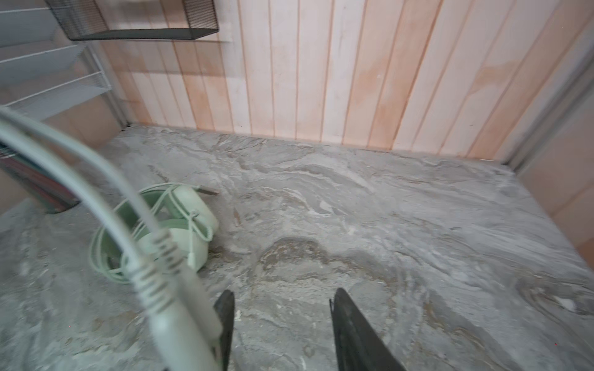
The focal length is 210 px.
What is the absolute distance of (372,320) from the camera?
0.288m

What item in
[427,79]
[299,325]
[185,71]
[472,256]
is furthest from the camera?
[185,71]

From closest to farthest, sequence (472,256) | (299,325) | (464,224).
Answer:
(299,325)
(472,256)
(464,224)

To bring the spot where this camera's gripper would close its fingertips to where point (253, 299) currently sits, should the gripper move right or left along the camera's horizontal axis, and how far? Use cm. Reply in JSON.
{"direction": "left", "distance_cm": 4.2}

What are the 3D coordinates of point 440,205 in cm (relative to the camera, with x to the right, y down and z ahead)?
(32.5, 4.6, 42.5)

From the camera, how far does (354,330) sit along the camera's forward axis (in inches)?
2.67

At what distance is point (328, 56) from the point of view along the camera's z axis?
50.3 cm

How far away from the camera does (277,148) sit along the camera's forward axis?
1.940 feet

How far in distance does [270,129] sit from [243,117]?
91 mm

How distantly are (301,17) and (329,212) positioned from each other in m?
0.415

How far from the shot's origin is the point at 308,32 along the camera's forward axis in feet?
1.592

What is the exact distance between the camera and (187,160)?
1.851ft

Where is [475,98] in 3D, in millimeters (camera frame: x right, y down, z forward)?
(445, -178, 479)

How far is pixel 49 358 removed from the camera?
272 mm

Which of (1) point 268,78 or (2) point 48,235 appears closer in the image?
(2) point 48,235

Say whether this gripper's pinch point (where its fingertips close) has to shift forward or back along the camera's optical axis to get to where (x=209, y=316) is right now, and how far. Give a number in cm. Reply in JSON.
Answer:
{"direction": "back", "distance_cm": 2.9}

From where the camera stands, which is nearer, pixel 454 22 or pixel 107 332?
pixel 107 332

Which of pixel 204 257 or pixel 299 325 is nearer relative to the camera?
pixel 299 325

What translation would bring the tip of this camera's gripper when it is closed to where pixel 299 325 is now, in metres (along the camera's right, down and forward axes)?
(0.025, 0.136, 0.193)

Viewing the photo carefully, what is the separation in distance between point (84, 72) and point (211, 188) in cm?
56.5

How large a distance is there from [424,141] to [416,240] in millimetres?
312

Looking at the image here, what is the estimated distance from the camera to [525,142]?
490 millimetres

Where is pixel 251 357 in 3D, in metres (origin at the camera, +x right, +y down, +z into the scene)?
(-0.039, 0.210, 0.265)

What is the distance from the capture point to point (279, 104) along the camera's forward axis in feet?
1.979

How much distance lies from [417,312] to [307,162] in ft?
1.153

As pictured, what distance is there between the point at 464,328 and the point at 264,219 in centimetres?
33.2

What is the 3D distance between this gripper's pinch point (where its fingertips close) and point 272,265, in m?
0.267
